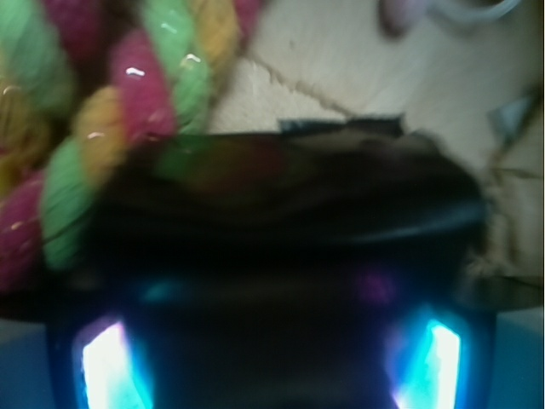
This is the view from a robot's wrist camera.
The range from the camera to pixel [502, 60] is 6.5 cm.
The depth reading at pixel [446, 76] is 6.5 cm.
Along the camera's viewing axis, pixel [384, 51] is 6.2 cm out.
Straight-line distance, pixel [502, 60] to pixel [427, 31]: 2.4 cm.
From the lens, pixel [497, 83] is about 6.6 cm away.
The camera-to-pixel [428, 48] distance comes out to 6.3 cm.
